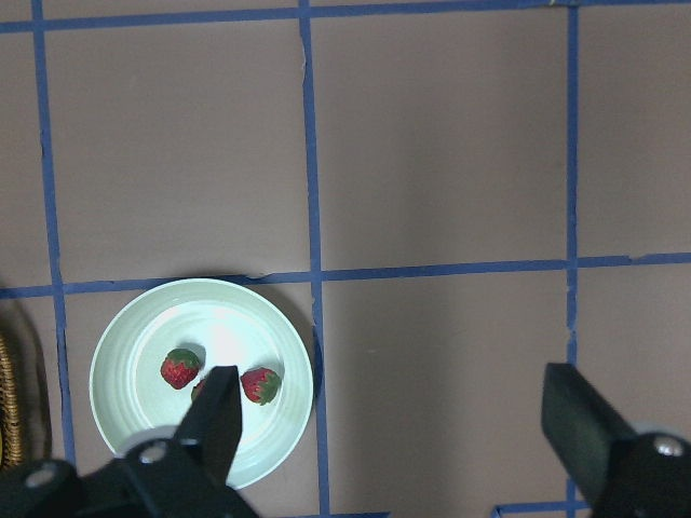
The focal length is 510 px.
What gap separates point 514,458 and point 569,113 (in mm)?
327

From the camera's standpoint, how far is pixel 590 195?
1.534ft

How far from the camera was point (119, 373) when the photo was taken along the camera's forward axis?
45.6 centimetres

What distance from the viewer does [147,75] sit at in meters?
0.453

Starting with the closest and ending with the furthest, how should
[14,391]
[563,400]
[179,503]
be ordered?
[179,503], [563,400], [14,391]

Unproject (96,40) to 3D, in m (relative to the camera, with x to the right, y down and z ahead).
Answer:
(-0.230, -0.194, 0.450)

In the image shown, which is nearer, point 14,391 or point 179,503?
point 179,503

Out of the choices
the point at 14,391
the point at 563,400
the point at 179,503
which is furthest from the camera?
the point at 14,391

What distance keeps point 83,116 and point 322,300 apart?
0.894 feet

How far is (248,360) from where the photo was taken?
46.4cm

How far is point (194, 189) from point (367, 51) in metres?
0.200

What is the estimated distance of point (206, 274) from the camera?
1.528ft

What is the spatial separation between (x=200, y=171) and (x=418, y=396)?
11.44 inches

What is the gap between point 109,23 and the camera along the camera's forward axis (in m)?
0.449

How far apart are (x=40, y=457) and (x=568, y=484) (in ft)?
1.651

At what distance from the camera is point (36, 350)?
467mm

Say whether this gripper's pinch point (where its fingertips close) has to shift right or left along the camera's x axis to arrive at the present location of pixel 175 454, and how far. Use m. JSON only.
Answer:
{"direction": "left", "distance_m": 0.047}

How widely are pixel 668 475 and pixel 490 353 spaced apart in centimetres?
39.3

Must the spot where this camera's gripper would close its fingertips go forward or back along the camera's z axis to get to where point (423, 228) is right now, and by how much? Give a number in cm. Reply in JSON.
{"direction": "forward", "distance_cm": 30.7}

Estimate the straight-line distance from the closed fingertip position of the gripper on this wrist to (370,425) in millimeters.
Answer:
340

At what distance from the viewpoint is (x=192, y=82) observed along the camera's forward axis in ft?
1.490

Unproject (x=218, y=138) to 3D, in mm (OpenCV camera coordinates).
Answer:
(-123, -108, 458)

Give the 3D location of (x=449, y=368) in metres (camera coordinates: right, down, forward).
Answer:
(0.090, 0.104, 0.474)

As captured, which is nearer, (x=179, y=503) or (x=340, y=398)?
(x=179, y=503)

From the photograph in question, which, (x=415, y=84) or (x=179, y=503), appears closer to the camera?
(x=179, y=503)

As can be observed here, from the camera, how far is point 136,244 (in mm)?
462

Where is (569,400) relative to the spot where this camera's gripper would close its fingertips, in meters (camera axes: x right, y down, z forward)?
(0.043, -0.002, -0.032)
